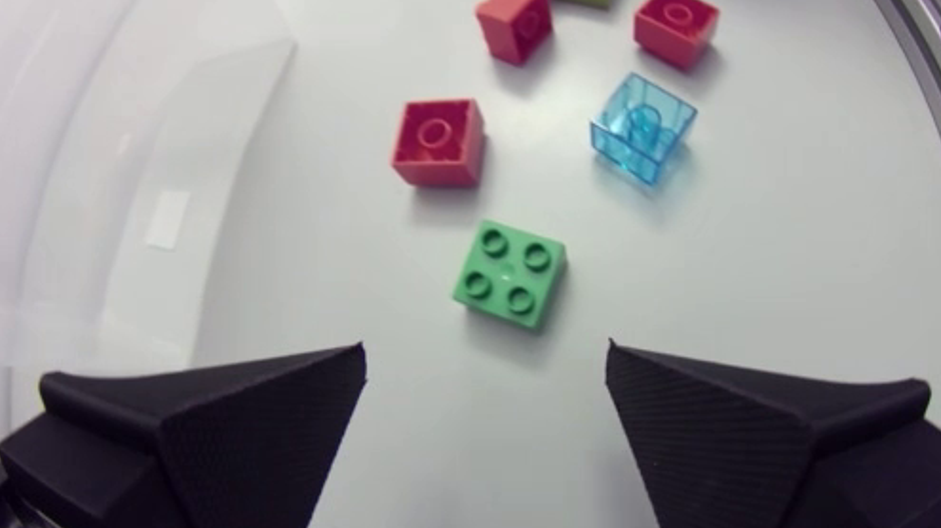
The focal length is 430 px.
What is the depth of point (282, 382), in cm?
6.8
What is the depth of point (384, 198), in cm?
19.2
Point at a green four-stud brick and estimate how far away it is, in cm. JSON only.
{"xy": [512, 274], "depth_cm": 15.2}
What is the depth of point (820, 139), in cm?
15.2
